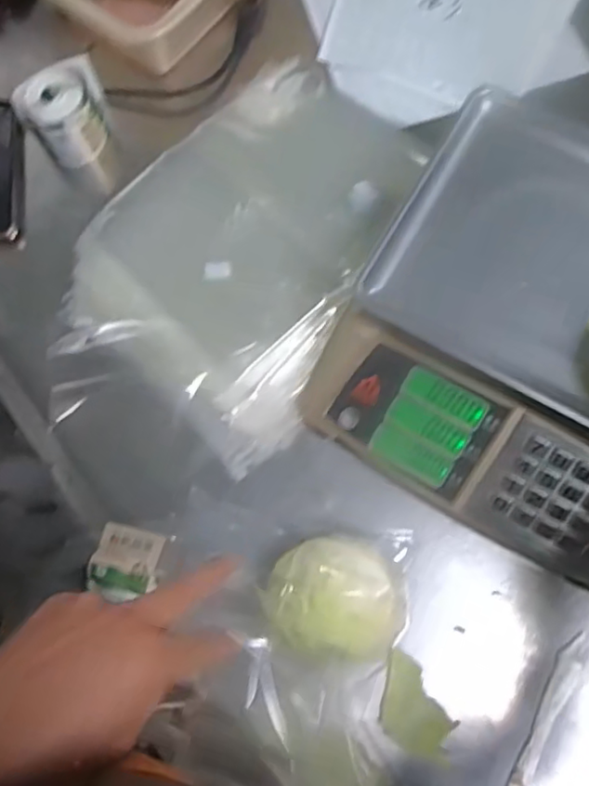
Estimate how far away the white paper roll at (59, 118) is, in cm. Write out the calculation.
Opposite edges: (44, 67), (88, 163)
True span: about 11.9 cm
Span in pixels = sqrt((88 - 44)^2 + (163 - 67)^2) = 106 px
Focal length: about 630 px
Depth = focal length * true span / span in pixels = 630 * 11.9 / 106 = 70.7 cm
